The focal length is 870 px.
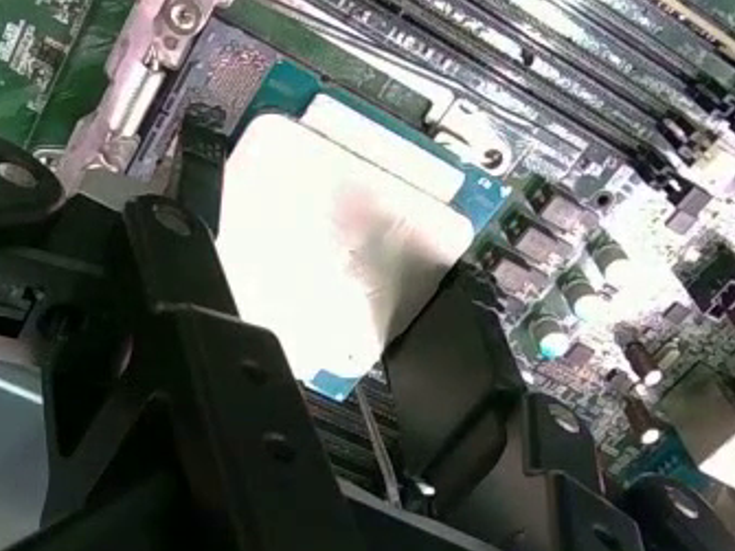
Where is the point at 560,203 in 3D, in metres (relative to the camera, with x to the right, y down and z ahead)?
(0.047, -0.018, 0.223)

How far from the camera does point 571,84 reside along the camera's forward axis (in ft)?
0.692

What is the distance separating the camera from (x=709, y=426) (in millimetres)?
247

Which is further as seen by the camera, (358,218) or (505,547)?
(358,218)

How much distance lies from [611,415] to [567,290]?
0.051 metres

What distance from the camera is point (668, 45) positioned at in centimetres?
20.8

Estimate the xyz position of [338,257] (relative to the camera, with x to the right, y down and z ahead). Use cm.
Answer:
(-0.5, -0.3, 14.7)

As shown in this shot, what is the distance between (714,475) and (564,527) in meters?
0.169

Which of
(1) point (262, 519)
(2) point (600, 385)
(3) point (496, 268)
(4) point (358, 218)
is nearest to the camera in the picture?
(1) point (262, 519)

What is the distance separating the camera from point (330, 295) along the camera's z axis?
15.1cm

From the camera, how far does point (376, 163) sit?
0.461ft

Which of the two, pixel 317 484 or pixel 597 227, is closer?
pixel 317 484

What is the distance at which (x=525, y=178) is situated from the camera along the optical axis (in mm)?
224

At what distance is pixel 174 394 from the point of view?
0.268 ft

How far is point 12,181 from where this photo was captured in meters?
0.099

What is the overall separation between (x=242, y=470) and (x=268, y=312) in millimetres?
80

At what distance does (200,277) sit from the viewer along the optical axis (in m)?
0.099

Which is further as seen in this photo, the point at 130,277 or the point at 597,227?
the point at 597,227

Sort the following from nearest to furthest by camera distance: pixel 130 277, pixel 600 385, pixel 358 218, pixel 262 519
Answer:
pixel 262 519
pixel 130 277
pixel 358 218
pixel 600 385

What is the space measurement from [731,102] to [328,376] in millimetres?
114

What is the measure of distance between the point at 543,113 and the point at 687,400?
9.9 cm

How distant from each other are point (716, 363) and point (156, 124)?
171mm

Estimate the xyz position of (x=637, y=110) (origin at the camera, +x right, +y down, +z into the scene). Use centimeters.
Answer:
(6.2, -3.8, 21.4)
